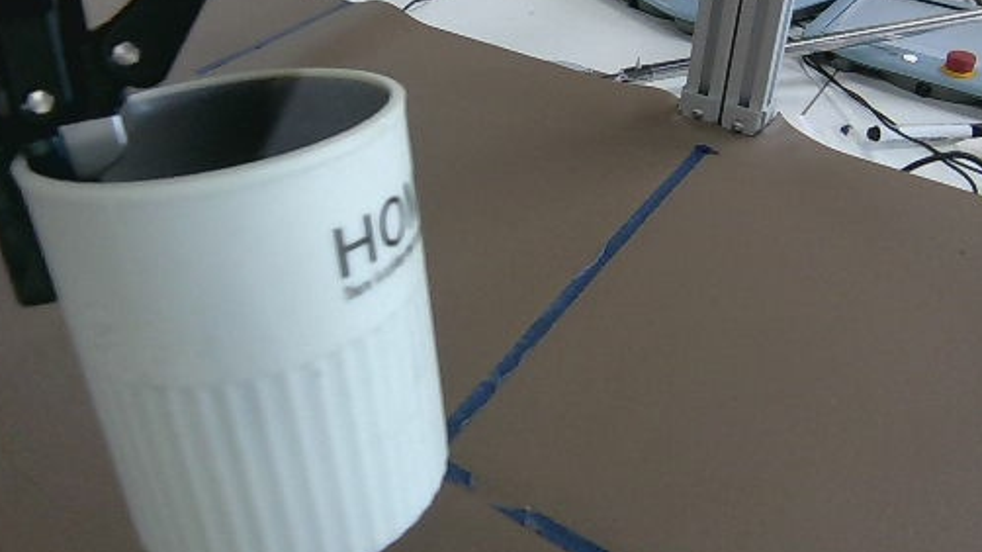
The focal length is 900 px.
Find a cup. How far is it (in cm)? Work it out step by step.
Position in the image: (239, 265)
Edges: (88, 385), (423, 269)
Span in the image = sqrt((423 - 88)^2 + (385 - 269)^2) = 355 px
Physical span ≈ 7.8 cm
Depth = focal length * physical span / span in the image = 900 * 7.8 / 355 = 19.8 cm
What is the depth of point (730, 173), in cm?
65.4
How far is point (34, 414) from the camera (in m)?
0.448
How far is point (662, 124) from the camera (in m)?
0.706
